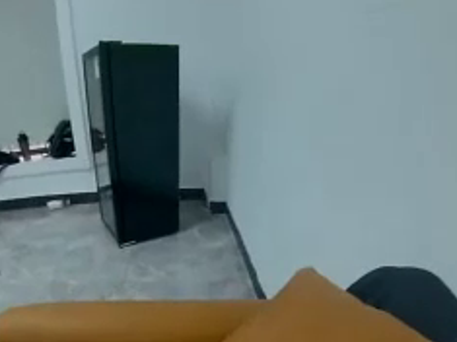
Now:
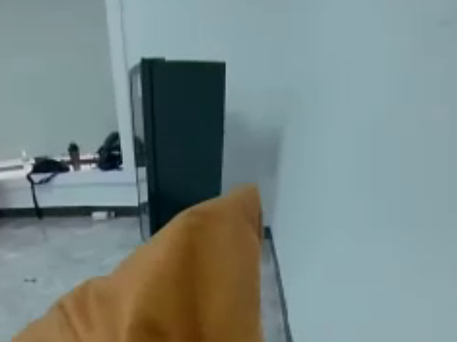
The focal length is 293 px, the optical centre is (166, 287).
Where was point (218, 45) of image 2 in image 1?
[168, 30]
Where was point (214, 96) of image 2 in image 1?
[169, 78]
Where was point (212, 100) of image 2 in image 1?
[168, 82]
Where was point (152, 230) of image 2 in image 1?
[117, 216]
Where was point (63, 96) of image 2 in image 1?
[10, 86]
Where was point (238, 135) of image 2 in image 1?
[190, 115]
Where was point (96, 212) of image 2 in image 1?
[51, 201]
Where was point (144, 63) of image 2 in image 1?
[102, 46]
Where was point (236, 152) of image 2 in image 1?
[188, 133]
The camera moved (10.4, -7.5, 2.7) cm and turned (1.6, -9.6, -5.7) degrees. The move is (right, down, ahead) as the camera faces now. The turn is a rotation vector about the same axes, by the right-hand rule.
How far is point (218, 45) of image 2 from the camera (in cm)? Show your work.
Match in image 1: (168, 30)
Lens distortion: too large to triangulate
Depth ≈ 147.1 cm
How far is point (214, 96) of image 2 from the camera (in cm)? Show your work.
Match in image 1: (169, 78)
Lens distortion: too large to triangulate
Depth ≈ 121.9 cm
